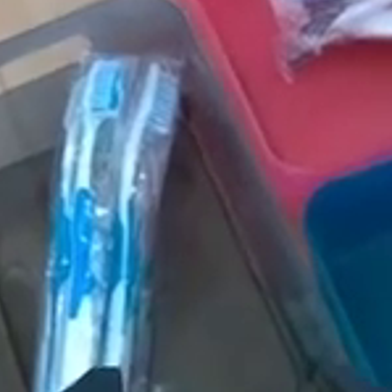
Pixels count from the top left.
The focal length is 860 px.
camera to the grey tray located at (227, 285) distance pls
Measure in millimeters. 398
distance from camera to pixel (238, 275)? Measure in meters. 0.400
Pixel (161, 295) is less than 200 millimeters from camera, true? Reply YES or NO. NO
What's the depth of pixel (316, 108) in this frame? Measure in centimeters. 43.4
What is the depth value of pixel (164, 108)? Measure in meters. 0.380
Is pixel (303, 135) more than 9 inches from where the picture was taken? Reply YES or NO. YES
